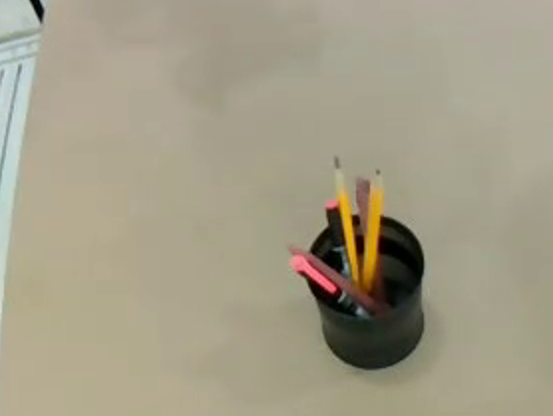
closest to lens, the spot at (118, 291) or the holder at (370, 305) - The holder at (370, 305).
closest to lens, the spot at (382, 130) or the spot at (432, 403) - The spot at (432, 403).
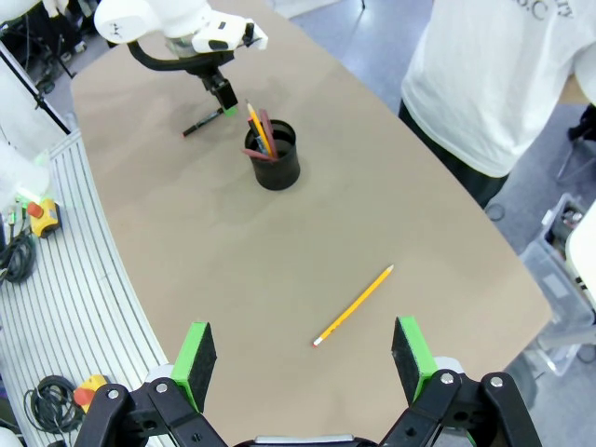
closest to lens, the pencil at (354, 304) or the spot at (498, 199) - The pencil at (354, 304).
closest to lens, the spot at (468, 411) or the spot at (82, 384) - The spot at (468, 411).
